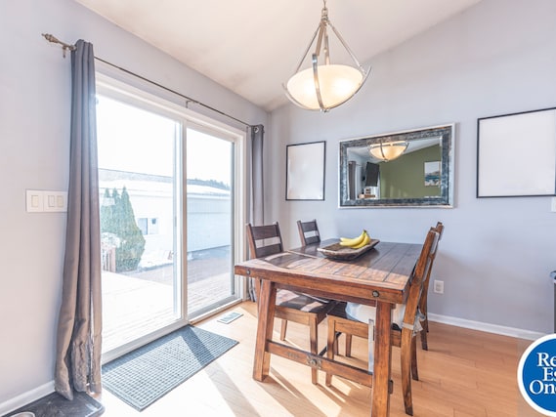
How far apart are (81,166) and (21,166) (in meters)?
0.26

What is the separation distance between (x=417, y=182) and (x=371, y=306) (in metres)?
1.65

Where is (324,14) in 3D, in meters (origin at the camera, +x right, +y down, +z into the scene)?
(0.29, -1.18, 1.61)

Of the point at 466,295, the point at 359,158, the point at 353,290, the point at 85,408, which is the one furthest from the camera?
the point at 359,158

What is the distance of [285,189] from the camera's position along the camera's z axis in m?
3.48

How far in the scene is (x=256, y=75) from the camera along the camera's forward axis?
280 centimetres

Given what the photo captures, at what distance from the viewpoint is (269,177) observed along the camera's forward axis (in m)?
3.59

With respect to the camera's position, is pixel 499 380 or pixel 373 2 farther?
pixel 373 2

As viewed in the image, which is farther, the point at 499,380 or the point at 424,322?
the point at 424,322

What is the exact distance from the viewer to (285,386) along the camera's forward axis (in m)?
1.67

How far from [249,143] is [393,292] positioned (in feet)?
8.28

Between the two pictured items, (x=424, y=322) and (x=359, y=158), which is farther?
(x=359, y=158)

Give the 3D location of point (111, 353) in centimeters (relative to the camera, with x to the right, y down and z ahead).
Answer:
(-119, 104, 199)

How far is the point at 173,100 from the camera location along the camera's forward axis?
2327 mm

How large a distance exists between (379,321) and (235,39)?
2.37m

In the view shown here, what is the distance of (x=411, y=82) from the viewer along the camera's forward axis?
2.69 metres

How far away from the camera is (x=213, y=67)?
2.55 metres

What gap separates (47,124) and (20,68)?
30cm

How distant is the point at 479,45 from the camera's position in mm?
2388

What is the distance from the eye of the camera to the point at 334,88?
156 centimetres

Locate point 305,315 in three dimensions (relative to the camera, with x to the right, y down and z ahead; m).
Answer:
(0.17, 0.67, 1.66)

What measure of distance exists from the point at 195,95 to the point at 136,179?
0.96 meters

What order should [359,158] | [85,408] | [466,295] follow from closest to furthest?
1. [85,408]
2. [466,295]
3. [359,158]
